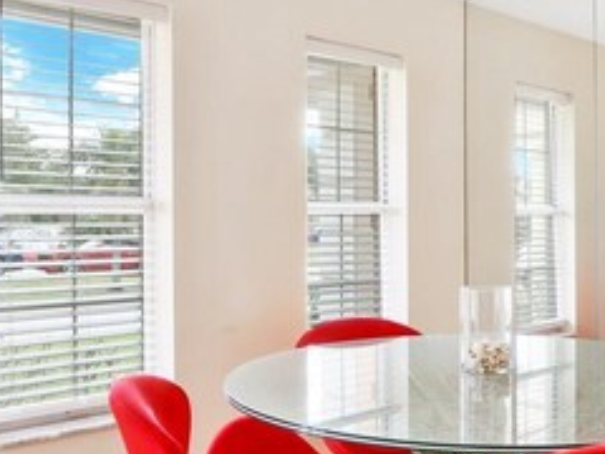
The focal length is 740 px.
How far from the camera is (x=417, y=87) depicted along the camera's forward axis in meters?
4.15

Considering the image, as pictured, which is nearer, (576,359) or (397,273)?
(576,359)

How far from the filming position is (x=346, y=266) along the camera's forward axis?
13.0 feet

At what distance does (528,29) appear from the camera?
4.24 meters

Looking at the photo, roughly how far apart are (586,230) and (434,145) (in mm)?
1013

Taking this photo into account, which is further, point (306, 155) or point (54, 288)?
point (306, 155)

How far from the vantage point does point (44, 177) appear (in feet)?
9.89

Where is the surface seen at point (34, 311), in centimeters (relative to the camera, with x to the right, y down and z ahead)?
(-100, 32, 301)

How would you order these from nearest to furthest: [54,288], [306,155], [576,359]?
[576,359], [54,288], [306,155]

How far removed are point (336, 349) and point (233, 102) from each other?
1.31m

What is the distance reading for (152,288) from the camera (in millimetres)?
3276

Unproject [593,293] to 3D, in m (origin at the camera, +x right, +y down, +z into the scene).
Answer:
(1.69, 0.39, 4.08)

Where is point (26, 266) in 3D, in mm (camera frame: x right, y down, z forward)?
(-1022, 146, 2997)

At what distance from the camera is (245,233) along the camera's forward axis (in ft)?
11.3

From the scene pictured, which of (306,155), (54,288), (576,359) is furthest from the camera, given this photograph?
(306,155)

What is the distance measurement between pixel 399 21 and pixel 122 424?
2888 mm

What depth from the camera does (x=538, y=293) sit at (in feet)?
14.5

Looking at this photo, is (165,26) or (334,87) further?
(334,87)

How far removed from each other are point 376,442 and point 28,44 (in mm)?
2178

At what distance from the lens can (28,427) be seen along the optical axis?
3002 millimetres

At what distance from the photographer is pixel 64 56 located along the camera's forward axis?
3061 mm

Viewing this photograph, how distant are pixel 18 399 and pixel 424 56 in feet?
8.82

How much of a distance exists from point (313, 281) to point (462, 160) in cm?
126
